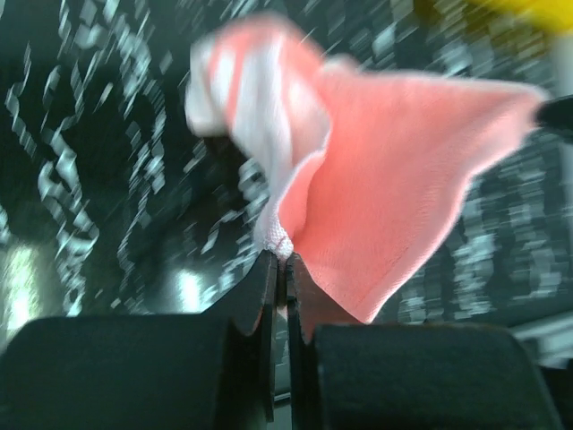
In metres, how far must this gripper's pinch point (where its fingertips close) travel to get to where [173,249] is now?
0.186

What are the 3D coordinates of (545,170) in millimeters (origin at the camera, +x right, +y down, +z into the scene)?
(414, -77, 554)

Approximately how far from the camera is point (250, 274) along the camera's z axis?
11.5 centimetres

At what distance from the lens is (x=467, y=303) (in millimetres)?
458

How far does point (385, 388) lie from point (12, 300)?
1.016 ft

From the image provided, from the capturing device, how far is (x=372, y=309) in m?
0.166

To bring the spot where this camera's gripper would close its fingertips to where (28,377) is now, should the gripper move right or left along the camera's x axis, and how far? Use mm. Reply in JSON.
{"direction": "left", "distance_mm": 21}

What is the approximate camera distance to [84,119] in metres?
0.284

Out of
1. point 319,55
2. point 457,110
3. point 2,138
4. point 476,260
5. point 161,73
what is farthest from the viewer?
point 476,260

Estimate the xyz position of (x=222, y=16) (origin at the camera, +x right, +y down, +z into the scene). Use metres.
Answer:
(-0.064, -0.199, 0.341)

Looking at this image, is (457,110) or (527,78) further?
(527,78)

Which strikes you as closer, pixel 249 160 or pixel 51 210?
pixel 51 210

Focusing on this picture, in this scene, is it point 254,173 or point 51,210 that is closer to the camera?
point 51,210

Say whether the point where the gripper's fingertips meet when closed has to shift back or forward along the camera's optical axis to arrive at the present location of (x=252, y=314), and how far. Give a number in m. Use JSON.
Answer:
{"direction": "back", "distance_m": 0.068}

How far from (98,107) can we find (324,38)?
0.248 metres

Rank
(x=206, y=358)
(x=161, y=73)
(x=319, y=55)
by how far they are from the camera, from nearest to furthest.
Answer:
(x=206, y=358) → (x=161, y=73) → (x=319, y=55)

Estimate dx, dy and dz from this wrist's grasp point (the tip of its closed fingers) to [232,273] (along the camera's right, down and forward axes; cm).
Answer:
(-5.0, 3.3, 17.8)

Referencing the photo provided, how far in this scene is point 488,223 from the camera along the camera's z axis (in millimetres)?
486

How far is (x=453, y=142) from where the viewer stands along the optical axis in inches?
7.15

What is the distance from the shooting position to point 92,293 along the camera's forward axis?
0.278 m

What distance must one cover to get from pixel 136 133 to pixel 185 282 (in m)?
0.137

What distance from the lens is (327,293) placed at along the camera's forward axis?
9.8cm

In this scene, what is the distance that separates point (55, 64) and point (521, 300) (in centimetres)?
62.5

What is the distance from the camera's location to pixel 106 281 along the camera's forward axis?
28.3cm

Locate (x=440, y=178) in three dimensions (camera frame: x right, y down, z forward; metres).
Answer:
(0.080, -0.021, 0.182)

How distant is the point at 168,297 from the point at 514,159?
52.1 centimetres
